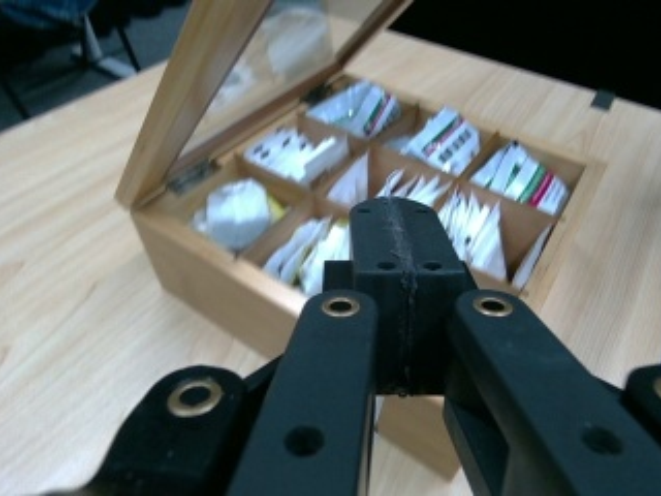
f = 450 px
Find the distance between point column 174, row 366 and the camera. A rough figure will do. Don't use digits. twenty-eight centimetres
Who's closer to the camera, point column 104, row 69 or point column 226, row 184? point column 226, row 184
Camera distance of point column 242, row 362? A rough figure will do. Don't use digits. twenty-eight centimetres
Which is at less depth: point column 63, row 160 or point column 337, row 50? point column 337, row 50
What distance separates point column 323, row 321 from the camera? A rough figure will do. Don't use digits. seven centimetres
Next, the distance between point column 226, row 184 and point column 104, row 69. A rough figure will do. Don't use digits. one hundred ninety-one centimetres
